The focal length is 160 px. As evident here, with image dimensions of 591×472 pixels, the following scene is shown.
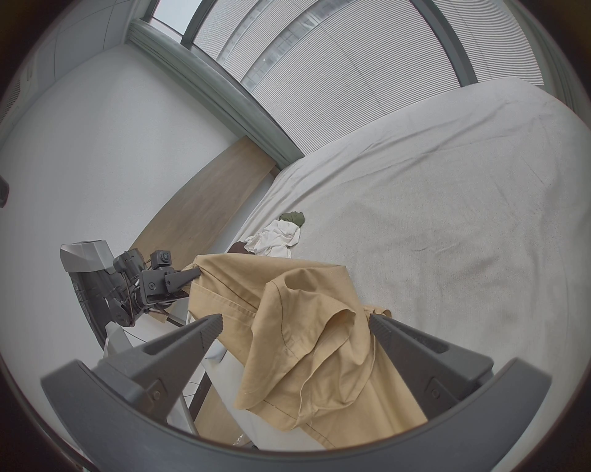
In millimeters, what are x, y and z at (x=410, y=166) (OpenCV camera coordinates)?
(314, -190, 354)

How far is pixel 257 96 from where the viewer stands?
3.374ft

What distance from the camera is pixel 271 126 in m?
1.111

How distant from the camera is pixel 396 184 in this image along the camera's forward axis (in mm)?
356

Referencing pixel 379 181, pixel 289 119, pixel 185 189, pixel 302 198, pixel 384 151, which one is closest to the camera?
pixel 379 181

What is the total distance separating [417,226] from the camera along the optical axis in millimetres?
256

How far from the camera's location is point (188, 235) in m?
0.863

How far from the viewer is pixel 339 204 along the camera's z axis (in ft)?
1.558

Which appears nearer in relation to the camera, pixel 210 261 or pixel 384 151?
pixel 210 261

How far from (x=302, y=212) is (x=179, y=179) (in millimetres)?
924

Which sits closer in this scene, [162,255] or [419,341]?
[419,341]

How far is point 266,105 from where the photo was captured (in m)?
1.075

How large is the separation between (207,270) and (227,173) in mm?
1097

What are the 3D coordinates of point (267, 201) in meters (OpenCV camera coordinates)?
(-0.177, -0.228, 1.022)

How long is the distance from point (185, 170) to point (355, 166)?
3.576 feet

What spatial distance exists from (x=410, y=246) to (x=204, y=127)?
1.573 meters

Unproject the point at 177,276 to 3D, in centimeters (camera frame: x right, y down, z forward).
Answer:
(-17.2, 5.9, 19.7)

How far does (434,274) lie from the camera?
189 mm

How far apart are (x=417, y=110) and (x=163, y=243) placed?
4.998 ft

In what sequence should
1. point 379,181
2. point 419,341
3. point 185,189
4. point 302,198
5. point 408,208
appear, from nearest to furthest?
point 419,341 < point 408,208 < point 379,181 < point 302,198 < point 185,189

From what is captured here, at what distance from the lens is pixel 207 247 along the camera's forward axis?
0.928 metres

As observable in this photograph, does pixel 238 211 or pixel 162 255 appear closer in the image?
pixel 162 255

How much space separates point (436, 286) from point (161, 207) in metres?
1.240
